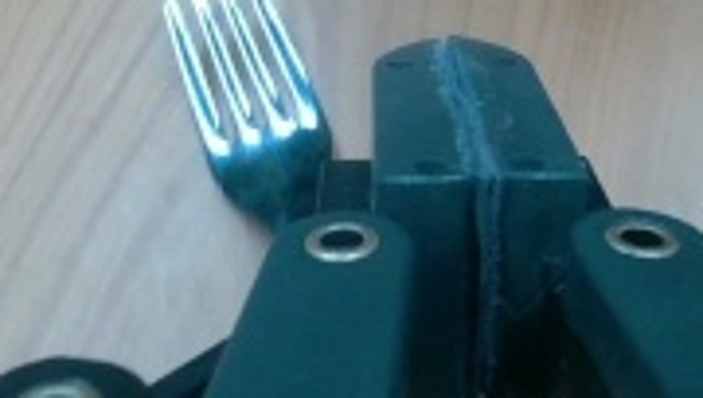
Question: Tell me the distance between the camera and pixel (439, 345). Answer in mm.
Answer: Estimated at 89 millimetres.

Question: How far back from pixel (673, 321) is pixel (478, 33) along the optical axis? Answer in mm.
Answer: Something like 105 millimetres.

Question: What's the range from the camera to pixel (134, 134)? Answer in mm.
Answer: Roughly 174 millimetres from the viewpoint.

